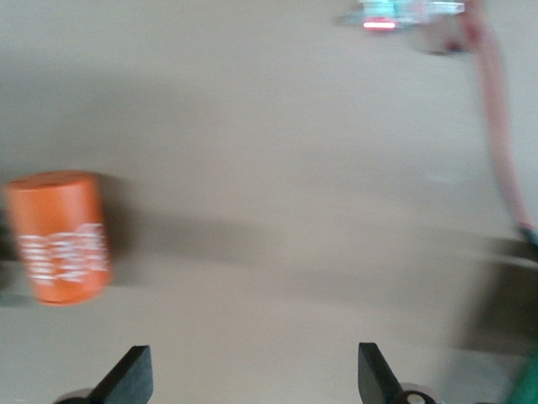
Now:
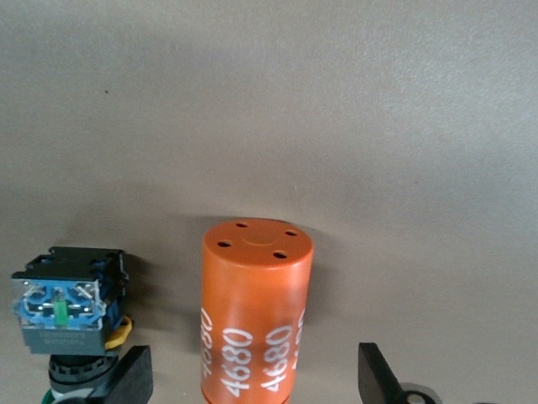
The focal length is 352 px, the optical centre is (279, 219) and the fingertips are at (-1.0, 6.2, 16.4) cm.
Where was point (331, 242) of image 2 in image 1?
[114, 180]
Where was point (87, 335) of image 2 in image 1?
out of view
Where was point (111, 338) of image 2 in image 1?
out of view
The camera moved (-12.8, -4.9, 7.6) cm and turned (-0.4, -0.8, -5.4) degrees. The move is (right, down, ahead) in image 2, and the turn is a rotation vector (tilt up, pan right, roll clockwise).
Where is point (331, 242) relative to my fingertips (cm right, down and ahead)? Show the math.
Same point in image 1: (114, 180)
Lens distortion: small
Corrected for the turn = (114, 180) rotated by (0.4, 0.8, 5.4) degrees = (124, 163)
Disparity in x = 124 - 331 = -207 px
Pixels from centre = 124 - 279 = -155 px
Depth = (focal length * move right - pixels from centre * move ahead) / disparity = (352 * (-12.8) - (-155) * 7.6) / (-207) = (-4505.6 - (-1178)) / (-207) = -3327.6 / (-207) = 16.1 cm
Right of the camera = (x - centre x) * depth / focal length = (331 - 279) * 16.1 / 352 = 2.4 cm
Down from the camera = (y - centre y) * depth / focal length = (242 - 219) * 16.1 / 352 = 1.1 cm
From the fingertips = (right, down, depth) - fingertips = (2.4, 1.1, 16.1) - (-1.0, 6.2, 16.4) = (3.4, -5.1, -0.3) cm
Would the fingertips close on that exact spot? no
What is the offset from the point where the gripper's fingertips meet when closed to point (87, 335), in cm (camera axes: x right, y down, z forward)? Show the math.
Same point in image 1: out of view, so can't triangulate
Depth by eye ~ 15.1 cm
Right of the camera = (x - centre x) * depth / focal length = (87 - 279) * 15.1 / 352 = -8.2 cm
Down from the camera = (y - centre y) * depth / focal length = (335 - 219) * 15.1 / 352 = 5.0 cm
From the fingertips = (right, down, depth) - fingertips = (-8.2, 5.0, 15.1) - (-1.0, 6.2, 16.4) = (-7.2, -1.2, -1.3) cm
Would the fingertips close on that exact spot? no
